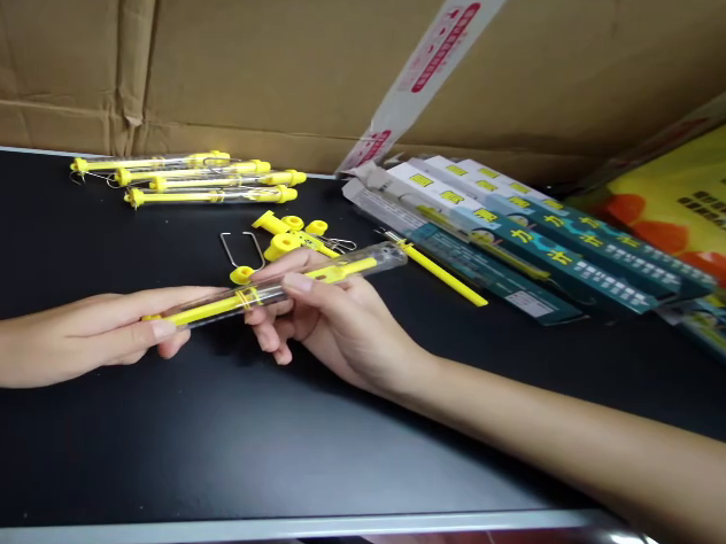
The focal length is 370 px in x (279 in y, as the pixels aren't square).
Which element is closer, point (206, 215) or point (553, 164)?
point (206, 215)

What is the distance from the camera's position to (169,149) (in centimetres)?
34.9

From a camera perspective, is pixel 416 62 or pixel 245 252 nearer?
pixel 245 252

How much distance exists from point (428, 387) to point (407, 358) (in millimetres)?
24

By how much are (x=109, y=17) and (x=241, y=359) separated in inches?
13.71

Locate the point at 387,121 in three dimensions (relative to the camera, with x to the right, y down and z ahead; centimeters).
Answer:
(2.4, -19.9, 42.8)

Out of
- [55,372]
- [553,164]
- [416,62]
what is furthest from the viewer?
[553,164]

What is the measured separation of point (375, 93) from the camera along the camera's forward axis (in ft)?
1.281

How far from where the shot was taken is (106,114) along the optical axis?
0.930ft

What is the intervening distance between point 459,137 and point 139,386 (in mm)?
452

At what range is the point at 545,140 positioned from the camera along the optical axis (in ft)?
1.756

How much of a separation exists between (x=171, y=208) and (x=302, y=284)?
0.185m

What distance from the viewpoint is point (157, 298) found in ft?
0.638

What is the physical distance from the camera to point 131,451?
23.6cm

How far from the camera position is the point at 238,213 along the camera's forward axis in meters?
0.363

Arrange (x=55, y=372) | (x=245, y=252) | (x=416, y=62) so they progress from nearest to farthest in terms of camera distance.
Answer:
(x=55, y=372), (x=245, y=252), (x=416, y=62)

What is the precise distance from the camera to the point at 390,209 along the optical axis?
17.10 inches

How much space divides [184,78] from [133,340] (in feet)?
0.999

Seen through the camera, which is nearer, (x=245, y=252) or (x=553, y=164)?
(x=245, y=252)

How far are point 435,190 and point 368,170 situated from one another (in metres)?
0.065

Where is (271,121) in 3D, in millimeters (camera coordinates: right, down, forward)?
(-77, -198, 374)

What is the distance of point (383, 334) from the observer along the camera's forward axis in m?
0.242

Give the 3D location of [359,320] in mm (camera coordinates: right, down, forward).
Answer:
(-2, 34, 229)
